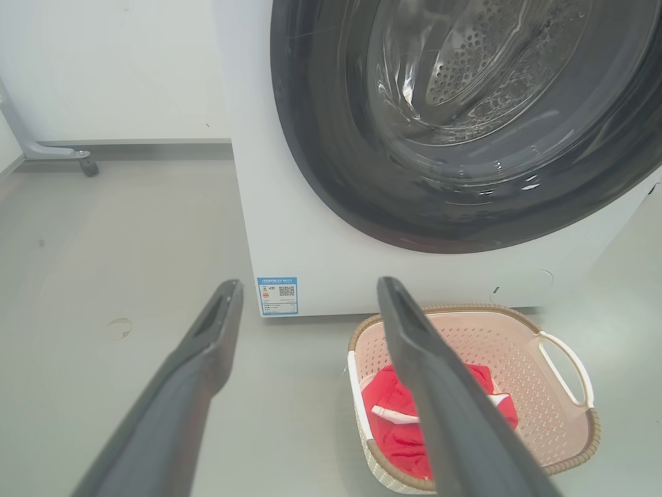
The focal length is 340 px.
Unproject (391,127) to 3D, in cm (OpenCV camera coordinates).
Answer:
(7.2, -14.4, 41.3)

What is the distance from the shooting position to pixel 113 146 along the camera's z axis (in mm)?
1147

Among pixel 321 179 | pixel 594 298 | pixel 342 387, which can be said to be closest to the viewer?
pixel 321 179

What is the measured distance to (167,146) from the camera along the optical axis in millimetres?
1176

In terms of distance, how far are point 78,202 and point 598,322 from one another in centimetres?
138.0

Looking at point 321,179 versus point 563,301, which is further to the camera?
point 563,301

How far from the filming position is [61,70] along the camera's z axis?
0.929 metres

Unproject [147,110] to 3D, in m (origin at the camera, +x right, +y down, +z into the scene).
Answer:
(-0.572, -0.433, 1.045)

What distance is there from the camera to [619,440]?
53.6 cm

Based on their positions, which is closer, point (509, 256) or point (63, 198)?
point (509, 256)

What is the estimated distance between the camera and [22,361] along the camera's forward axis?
585mm

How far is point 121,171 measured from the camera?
1119 millimetres

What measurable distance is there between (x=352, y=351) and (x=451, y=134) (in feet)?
1.032

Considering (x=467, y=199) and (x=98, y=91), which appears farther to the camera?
(x=98, y=91)

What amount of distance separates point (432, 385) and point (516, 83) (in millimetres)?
456

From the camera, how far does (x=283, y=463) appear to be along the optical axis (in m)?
0.487

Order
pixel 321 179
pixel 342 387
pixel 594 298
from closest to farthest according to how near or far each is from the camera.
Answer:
1. pixel 321 179
2. pixel 342 387
3. pixel 594 298

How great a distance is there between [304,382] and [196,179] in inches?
31.10

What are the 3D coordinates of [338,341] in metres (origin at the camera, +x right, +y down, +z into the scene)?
(0.016, 0.181, 0.652)

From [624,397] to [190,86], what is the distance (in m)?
1.277

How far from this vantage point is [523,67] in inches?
15.80

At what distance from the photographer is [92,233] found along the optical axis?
87.0 cm

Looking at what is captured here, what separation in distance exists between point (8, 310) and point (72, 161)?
2.119ft
